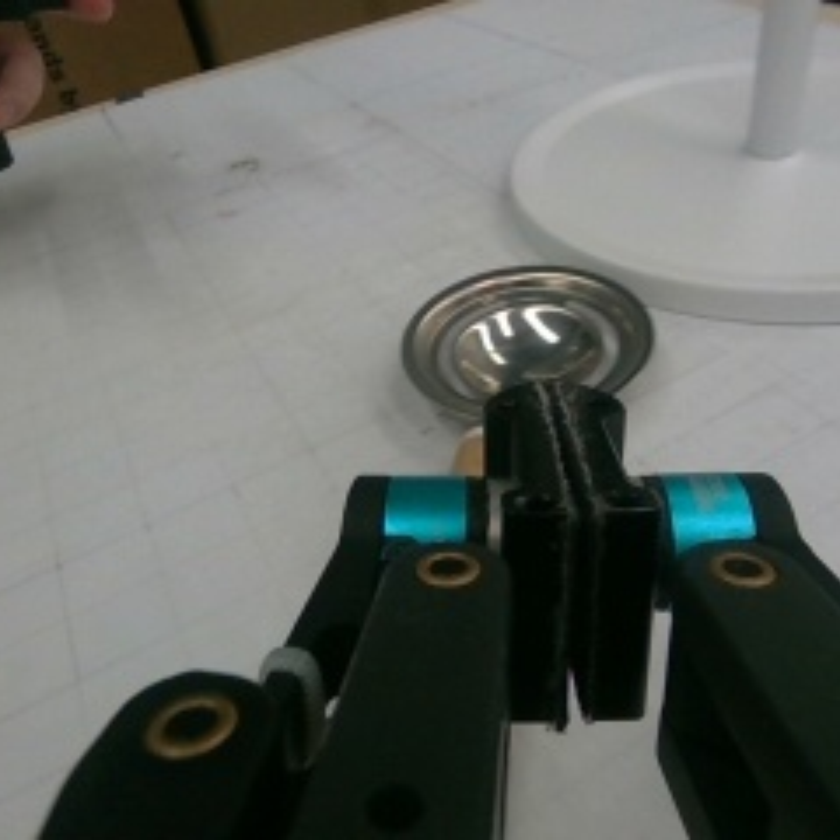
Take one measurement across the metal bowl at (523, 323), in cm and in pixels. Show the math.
Physical size ≈ 7.2 cm
Edge pixels: (402, 358), (644, 315)
Size in the image = √((644 − 402)² + (358 − 315)²) = 246 px
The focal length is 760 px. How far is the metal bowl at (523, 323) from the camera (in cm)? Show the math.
Distance from the camera = focal length × physical size ÷ size in the image = 760 × 7.2 ÷ 246 = 22.2 cm
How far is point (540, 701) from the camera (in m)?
0.07
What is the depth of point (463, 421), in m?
0.22
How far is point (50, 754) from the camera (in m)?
0.16
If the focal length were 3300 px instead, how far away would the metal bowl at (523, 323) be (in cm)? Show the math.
Distance from the camera = focal length × physical size ÷ size in the image = 3300 × 7.2 ÷ 246 = 96.6 cm
